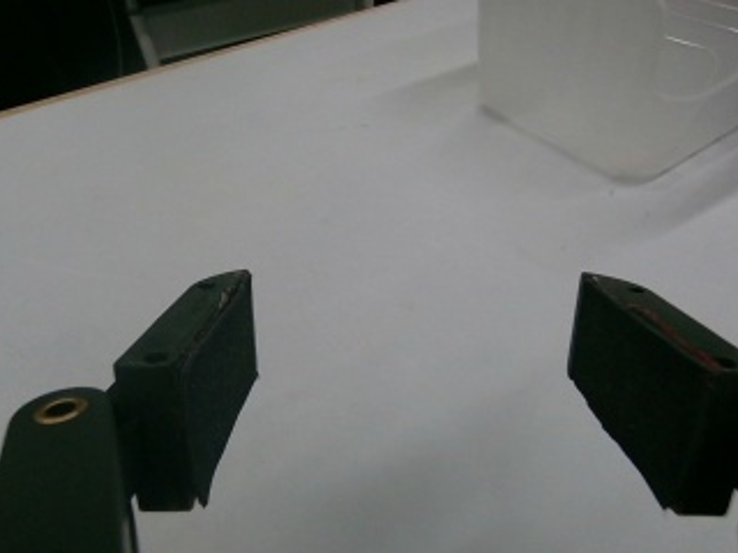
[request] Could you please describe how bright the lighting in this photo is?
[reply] Rather dim
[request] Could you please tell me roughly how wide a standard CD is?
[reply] About 12 centimetres
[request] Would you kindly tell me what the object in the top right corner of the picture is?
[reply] It is a translucent plastic container.
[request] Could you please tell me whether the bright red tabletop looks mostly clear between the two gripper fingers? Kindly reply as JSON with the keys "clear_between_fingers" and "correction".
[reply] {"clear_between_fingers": true, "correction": "The tabletop is white or pale grey, not bright red."}
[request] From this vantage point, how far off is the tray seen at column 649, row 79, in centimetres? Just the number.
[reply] 22.0
